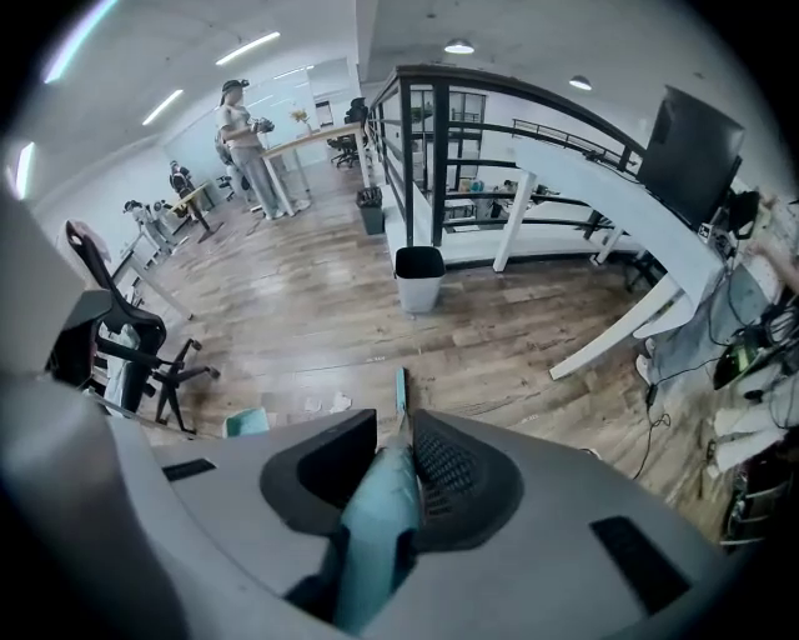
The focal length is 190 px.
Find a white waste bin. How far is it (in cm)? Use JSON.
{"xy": [420, 265], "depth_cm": 94.7}
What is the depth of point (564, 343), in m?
0.82
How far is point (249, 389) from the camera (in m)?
0.81
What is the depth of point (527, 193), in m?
0.68
